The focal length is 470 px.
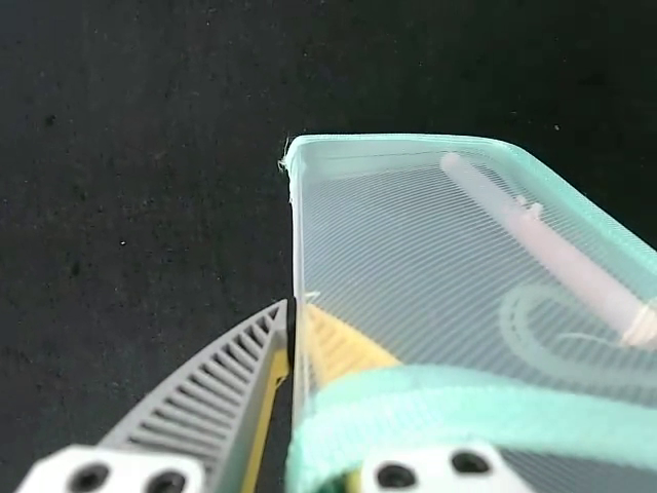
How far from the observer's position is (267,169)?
0.751 ft

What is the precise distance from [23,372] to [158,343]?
7.9 cm

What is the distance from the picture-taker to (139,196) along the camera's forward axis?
234 mm

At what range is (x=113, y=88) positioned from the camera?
22.3 cm

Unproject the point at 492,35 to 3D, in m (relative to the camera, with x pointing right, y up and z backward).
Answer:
(0.079, 0.092, -0.212)

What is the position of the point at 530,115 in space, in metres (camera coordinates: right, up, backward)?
(0.099, 0.058, -0.219)

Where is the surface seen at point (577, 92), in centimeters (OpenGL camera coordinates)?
(12.0, 6.8, -21.6)

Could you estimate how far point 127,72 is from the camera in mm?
221

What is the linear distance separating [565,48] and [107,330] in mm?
265

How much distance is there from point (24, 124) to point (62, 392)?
0.475ft

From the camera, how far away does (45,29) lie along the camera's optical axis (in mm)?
217

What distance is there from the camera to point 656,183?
0.737 feet

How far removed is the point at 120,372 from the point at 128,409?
0.075ft

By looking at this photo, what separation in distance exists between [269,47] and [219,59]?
2.4cm

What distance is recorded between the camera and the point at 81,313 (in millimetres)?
250

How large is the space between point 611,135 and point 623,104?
15mm

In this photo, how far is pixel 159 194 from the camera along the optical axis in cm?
23.4

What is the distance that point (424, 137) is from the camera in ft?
0.725
